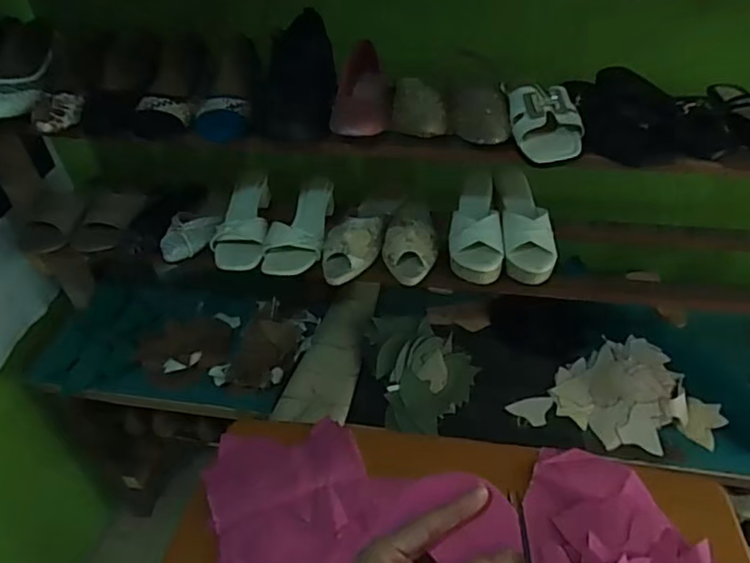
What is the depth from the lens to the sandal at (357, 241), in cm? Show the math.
Opposite edges: (374, 197), (334, 286)
Physical size parallel to the image plane ≈ 16.6 cm
Size in the image = sqrt((374 - 334)^2 + (286 - 197)^2) = 98 px
Focal length ≈ 590 px
Depth = focal length * physical size / size in the image = 590 * 16.6 / 98 = 99.9 cm
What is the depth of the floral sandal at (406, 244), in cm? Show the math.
Opposite edges: (420, 202), (402, 285)
Physical size parallel to the image plane ≈ 14.3 cm
Size in the image = sqrt((420 - 402)^2 + (285 - 202)^2) = 85 px
Depth = focal length * physical size / size in the image = 590 * 14.3 / 85 = 99.3 cm
